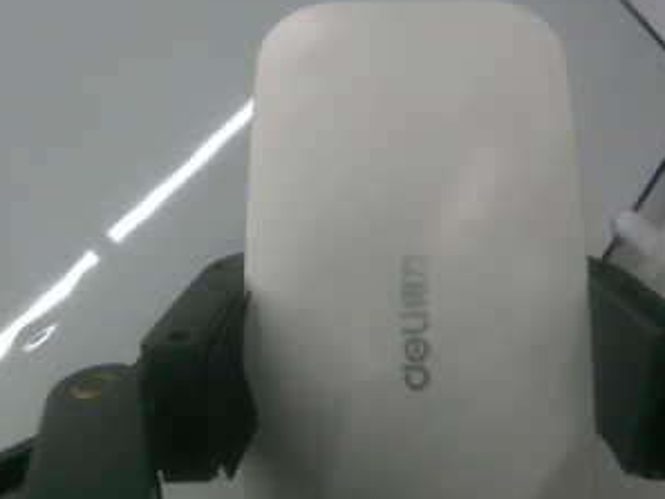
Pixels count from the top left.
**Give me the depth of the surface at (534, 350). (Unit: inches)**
That's 3.2 in.

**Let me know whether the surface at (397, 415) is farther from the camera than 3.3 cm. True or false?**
true

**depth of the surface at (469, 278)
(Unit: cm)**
Somewhere near 8.3 cm.

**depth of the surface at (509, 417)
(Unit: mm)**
80 mm from the camera.

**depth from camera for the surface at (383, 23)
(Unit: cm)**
9.4 cm.

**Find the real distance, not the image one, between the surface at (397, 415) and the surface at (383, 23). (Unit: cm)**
Roughly 7.3 cm in a straight line.

